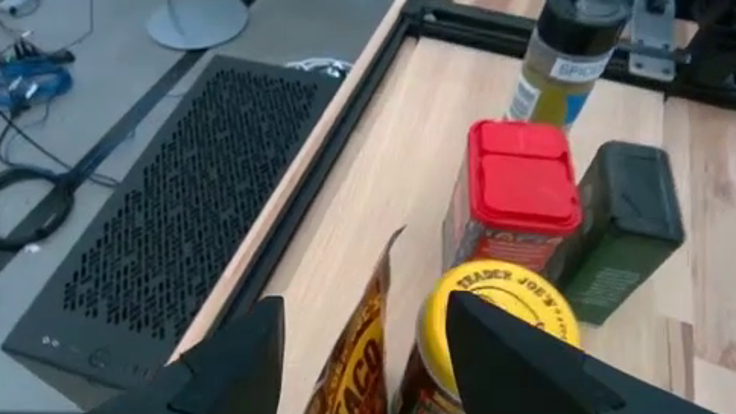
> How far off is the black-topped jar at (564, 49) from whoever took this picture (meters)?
0.287 m
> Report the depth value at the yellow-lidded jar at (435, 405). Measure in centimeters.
17.8 cm
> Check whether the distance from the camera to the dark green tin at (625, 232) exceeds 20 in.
no
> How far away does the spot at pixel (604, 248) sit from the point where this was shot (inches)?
9.0 in
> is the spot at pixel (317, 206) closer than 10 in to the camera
no
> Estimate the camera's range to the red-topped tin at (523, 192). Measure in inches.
8.9 in
